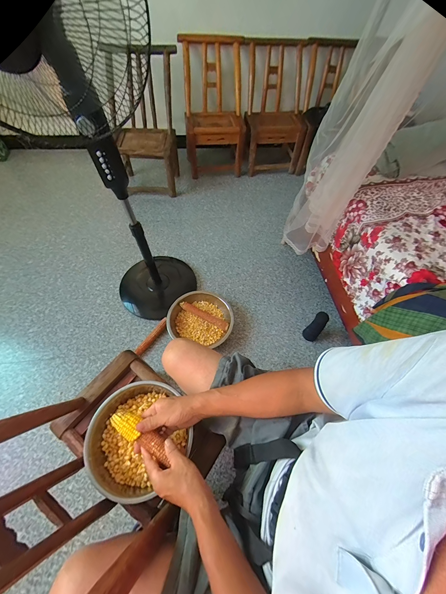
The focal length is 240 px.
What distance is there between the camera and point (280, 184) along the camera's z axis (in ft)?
5.396

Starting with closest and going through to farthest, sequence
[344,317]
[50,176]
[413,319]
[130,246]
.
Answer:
[413,319] < [344,317] < [130,246] < [50,176]

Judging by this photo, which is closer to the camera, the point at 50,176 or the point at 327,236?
the point at 327,236

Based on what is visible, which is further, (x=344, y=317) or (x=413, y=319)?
(x=344, y=317)

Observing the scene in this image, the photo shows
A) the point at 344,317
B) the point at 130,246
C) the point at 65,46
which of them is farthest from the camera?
the point at 130,246

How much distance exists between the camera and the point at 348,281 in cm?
87.0

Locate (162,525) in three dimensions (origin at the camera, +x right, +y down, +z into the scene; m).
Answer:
(-0.106, 0.402, 0.418)

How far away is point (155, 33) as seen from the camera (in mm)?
1192

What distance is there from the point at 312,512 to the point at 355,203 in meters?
0.883

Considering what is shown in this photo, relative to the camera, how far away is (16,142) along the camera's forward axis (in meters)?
1.638

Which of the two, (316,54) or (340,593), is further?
(316,54)

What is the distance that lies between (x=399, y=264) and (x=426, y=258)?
0.269 feet

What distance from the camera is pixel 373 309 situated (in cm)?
77.1

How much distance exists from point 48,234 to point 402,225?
1645 mm

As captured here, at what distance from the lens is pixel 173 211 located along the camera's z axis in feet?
4.769

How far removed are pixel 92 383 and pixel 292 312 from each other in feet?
2.802

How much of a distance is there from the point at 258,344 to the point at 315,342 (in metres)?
0.250

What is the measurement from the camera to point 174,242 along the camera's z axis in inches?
52.19

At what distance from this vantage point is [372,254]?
76.2 cm

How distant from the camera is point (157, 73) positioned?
120.3 cm

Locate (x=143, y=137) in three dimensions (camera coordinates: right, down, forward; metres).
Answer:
(-0.451, -0.901, 1.342)

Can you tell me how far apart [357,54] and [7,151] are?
210.8 centimetres

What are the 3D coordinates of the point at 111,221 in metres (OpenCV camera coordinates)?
(-0.646, -0.440, 1.382)
